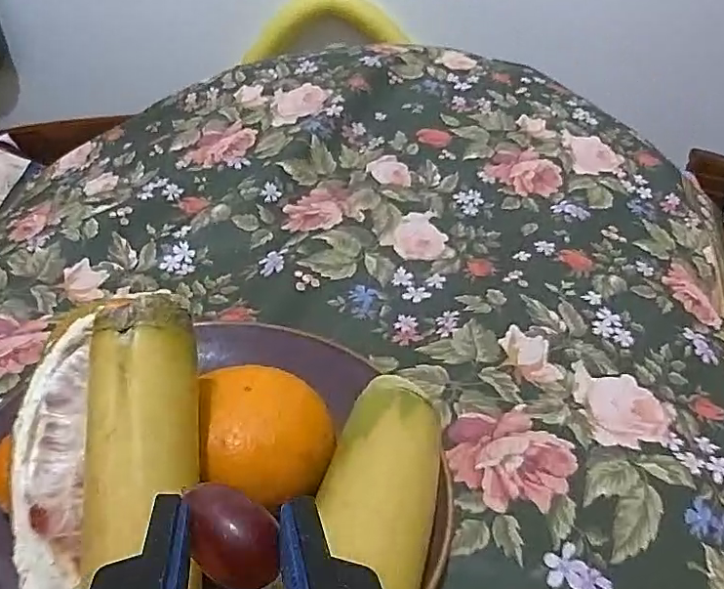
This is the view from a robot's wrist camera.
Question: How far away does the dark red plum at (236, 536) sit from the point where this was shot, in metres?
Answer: It's roughly 0.105 metres from the lens.

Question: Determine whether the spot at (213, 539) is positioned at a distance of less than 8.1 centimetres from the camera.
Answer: No.

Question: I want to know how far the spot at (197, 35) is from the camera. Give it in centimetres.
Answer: 134.0 centimetres, roughly.

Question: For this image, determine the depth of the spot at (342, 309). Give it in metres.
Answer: That's 0.329 metres.

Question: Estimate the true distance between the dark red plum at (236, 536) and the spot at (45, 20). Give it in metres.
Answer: Approximately 1.635 metres.

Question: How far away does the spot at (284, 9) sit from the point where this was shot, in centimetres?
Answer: Somewhere near 128.5 centimetres.

